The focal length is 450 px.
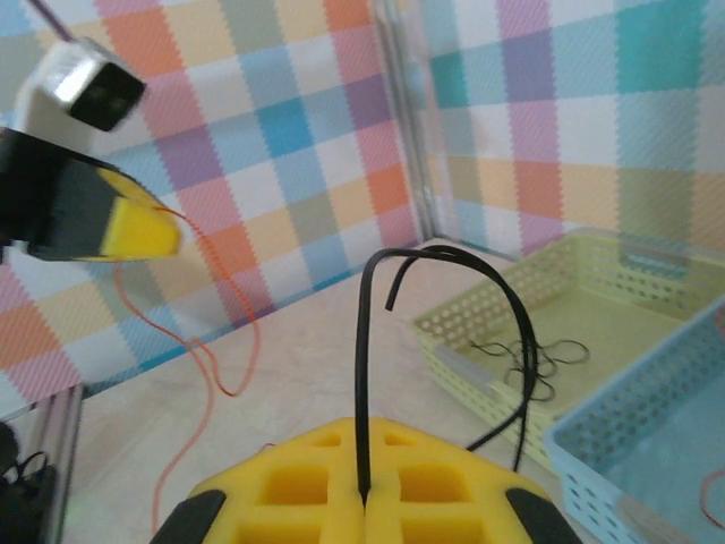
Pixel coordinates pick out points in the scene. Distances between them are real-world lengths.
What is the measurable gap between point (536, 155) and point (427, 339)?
1.198ft

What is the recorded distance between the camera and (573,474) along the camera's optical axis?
0.30 meters

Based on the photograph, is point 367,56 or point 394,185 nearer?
point 367,56

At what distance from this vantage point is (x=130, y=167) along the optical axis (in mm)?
697

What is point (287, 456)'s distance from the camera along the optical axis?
74 millimetres

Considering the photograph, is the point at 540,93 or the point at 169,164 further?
the point at 169,164

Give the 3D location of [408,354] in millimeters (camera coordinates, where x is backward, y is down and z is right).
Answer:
(-593, 107, 68)

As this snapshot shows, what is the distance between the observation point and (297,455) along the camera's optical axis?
0.07 m

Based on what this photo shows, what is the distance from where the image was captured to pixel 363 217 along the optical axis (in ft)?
3.00

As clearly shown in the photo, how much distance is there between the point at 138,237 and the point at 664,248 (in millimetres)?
537

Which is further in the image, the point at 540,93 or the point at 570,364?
the point at 540,93

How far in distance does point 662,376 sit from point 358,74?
0.69m

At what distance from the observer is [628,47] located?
487mm

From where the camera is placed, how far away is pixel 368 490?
65 mm

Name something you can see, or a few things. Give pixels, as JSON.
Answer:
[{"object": "black cable", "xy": [363, 353]}]

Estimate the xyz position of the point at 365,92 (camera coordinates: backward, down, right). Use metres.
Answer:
(-0.843, -0.344, 0.015)

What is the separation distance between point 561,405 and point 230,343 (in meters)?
0.51

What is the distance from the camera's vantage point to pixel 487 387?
38.7cm
